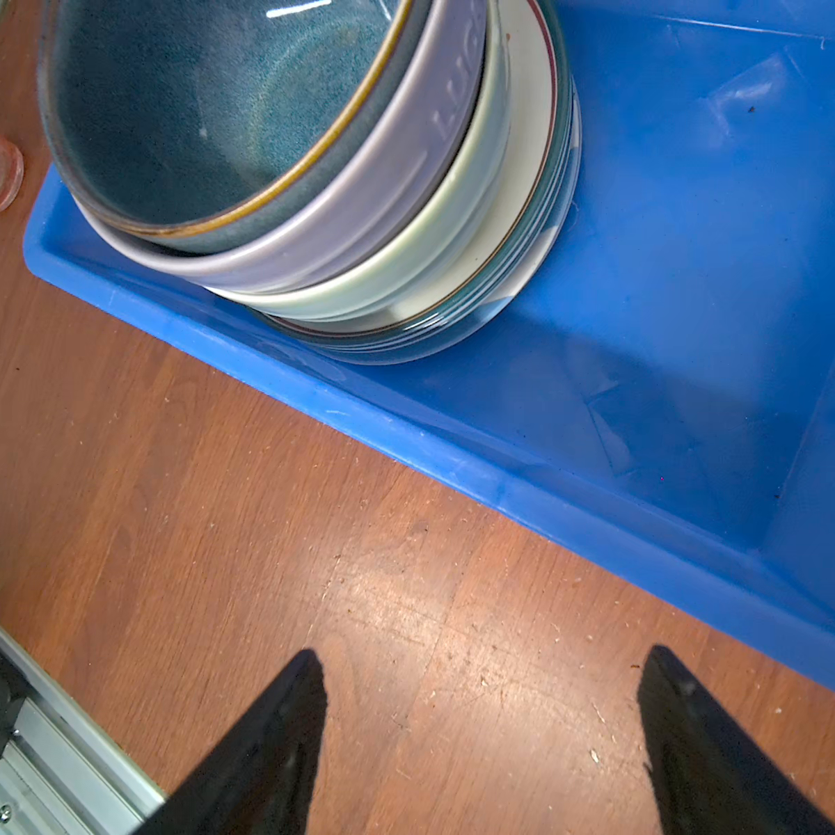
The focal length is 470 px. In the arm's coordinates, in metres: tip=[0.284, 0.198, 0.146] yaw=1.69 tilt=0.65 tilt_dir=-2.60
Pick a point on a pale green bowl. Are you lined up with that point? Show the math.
Pale green bowl: pixel (440, 239)
Going straight down, the gripper lands at: (561, 553)
Offset right in the image ≈ -0.029 m
Offset up in the image ≈ 0.114 m
Image right, in the arm's axes = (cos(yaw), sin(yaw)) = (cos(1.69), sin(1.69)) = (-0.119, 0.993)
Image up, in the arm's axes = (-sin(yaw), cos(yaw)) = (-0.993, -0.119)
Move = offset right × image right + offset up × image up = -0.029 × (-0.119, 0.993) + 0.114 × (-0.993, -0.119) = (-0.110, -0.042) m
Target = tip + move = (0.284, 0.198) + (-0.110, -0.042) = (0.174, 0.156) m
Distance to move = √((-0.110)² + (-0.042)²) = 0.118 m
Lined up (within 0.02 m)? 0.118 ≥ 0.02, so no
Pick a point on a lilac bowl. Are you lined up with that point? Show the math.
Lilac bowl: pixel (360, 188)
Going straight down, the gripper lands at: (561, 553)
Offset right in the image ≈ -0.035 m
Offset up in the image ≈ 0.109 m
Image right, in the arm's axes = (cos(yaw), sin(yaw)) = (cos(1.69), sin(1.69)) = (-0.119, 0.993)
Image up, in the arm's axes = (-sin(yaw), cos(yaw)) = (-0.993, -0.119)
Move = offset right × image right + offset up × image up = -0.035 × (-0.119, 0.993) + 0.109 × (-0.993, -0.119) = (-0.104, -0.048) m
Target = tip + move = (0.284, 0.198) + (-0.104, -0.048) = (0.180, 0.150) m
Distance to move = √((-0.104)² + (-0.048)²) = 0.115 m
Lined up (within 0.02 m)? 0.115 ≥ 0.02, so no
